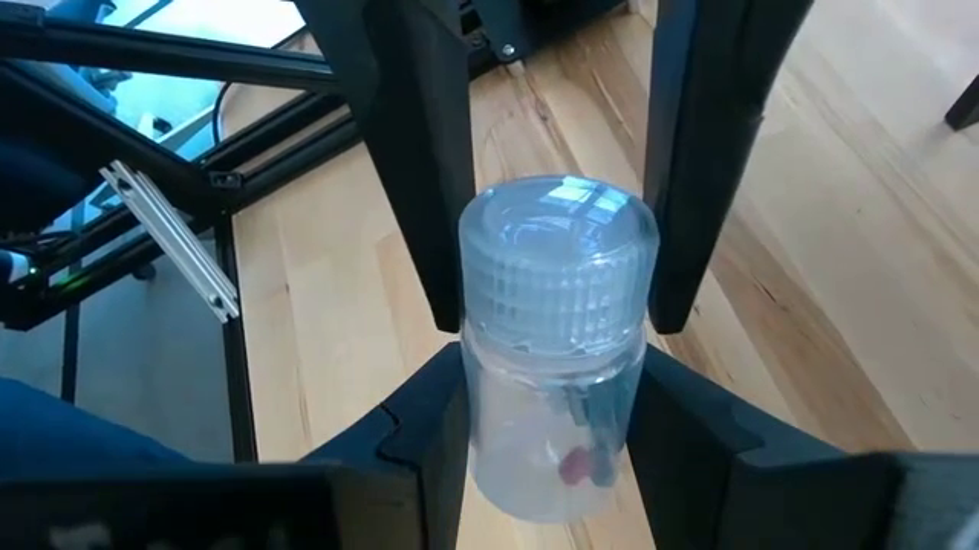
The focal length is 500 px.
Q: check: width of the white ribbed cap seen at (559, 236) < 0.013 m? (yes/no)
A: No.
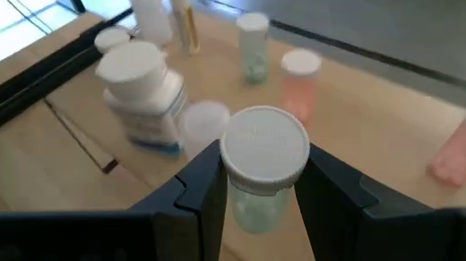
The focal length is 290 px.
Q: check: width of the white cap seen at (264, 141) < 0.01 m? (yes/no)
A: No.
